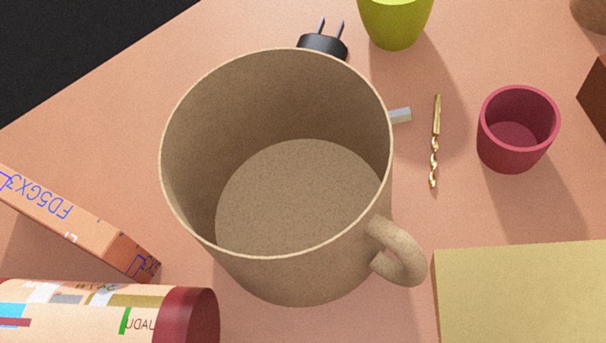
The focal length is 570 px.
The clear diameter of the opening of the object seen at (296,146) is 9.6cm.
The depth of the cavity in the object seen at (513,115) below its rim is 3.0cm.
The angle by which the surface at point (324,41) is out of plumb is 90°.
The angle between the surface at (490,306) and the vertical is 69°.
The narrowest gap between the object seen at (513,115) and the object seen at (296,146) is 5.3cm.
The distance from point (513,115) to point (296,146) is 12.2cm.
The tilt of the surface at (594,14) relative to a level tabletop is 90°.
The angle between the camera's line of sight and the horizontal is 64°.
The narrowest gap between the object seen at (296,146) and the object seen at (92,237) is 3.1cm.
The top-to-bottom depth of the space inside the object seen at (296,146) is 8.5cm.
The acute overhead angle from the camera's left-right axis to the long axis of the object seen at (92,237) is 29°.
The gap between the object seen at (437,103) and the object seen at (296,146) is 2.3cm.
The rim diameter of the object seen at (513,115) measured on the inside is 3.5cm.
